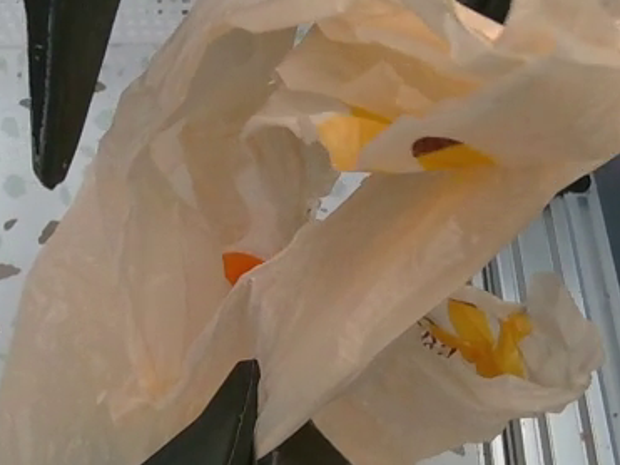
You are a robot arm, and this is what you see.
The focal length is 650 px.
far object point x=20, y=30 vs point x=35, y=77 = point x=20, y=30
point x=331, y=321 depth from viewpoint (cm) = 10.9
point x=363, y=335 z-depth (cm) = 10.4
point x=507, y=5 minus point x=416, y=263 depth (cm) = 4.0
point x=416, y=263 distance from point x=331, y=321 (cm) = 1.8
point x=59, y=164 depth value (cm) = 16.5
